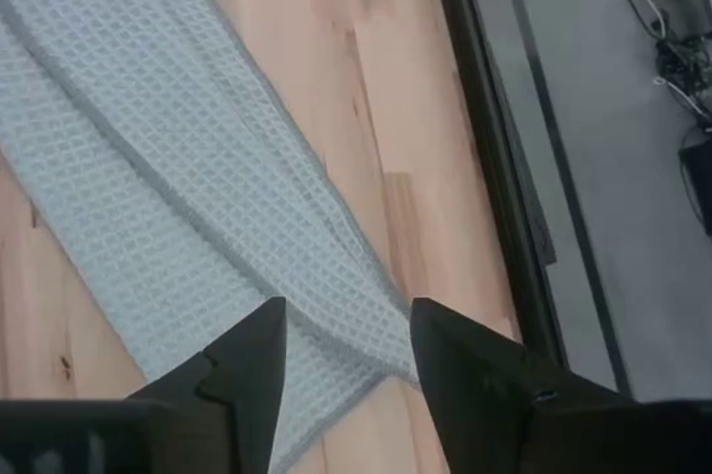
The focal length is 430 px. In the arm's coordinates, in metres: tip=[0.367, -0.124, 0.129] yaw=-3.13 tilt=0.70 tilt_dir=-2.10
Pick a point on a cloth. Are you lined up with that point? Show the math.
Cloth: at (153, 145)
Going straight down, the gripper lands at: (225, 324)
Error right in the picture: about -0.046 m
Error up in the picture: about 0.100 m
Picture right, in the arm's axes = (cos(yaw), sin(yaw)) = (cos(-3.13), sin(-3.13)) = (-1.000, -0.012)
Picture up, in the arm's axes = (-sin(yaw), cos(yaw)) = (0.012, -1.000)
Move = error right * picture right + error up * picture up = -0.046 * (-1.000, -0.012) + 0.100 * (0.012, -1.000) = (0.047, -0.099) m
Target = tip + move = (0.367, -0.124) + (0.047, -0.099) = (0.414, -0.223) m
Length of the move = sqrt(0.047^2 + (-0.099)^2) = 0.110 m
Lined up (within 0.02 m)? 0.110 >= 0.02, so no
